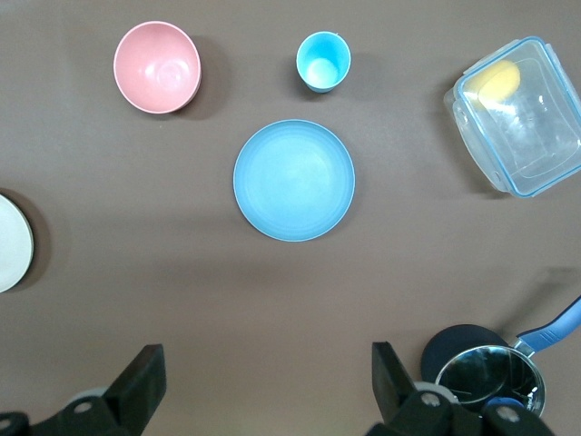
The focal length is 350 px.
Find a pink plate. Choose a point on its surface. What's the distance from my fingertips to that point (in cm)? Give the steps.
Where the fingertips would meet: pixel (269, 347), depth: about 16.4 cm
Pink plate: pixel (156, 63), depth: about 57.3 cm
Forward = object depth - fingertip depth = 57.3 - 16.4 = 40.9 cm
Right of the fingertips: about -21.3 cm
Down from the fingertips: about -31.7 cm
Straight-line distance = sqrt(forward^2 + right^2 + down^2) = sqrt(40.9^2 + (-21.3)^2 + (-31.7)^2) = 56.0 cm
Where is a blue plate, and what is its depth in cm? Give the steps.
Location: (293, 170)
Edges: (233, 180), (354, 180)
Span in the image = 354 - 233 = 121 px
Real span: about 20.3 cm
Depth = focal length * real span / span in the image = 350 * 20.3 / 121 = 58.7 cm
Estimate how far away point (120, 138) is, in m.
0.61
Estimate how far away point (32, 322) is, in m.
0.66
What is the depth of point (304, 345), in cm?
63.8
